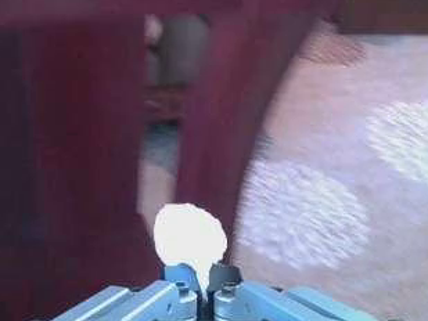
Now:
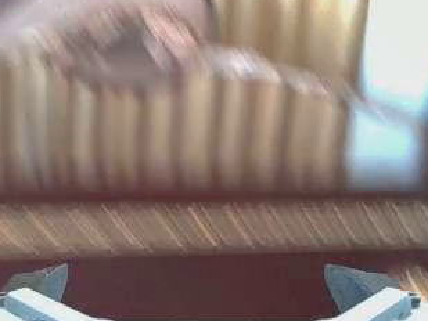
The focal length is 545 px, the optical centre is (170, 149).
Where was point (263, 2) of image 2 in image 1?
out of view
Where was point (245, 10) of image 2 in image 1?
out of view
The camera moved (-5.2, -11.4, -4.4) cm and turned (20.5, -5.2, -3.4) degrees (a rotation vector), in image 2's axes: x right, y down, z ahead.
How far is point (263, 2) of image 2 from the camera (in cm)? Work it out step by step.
Match in image 1: out of view, so can't triangulate
Depth ~ 260.2 cm
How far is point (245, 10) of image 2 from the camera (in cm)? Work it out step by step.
Match in image 1: out of view, so can't triangulate
Depth ~ 260.5 cm
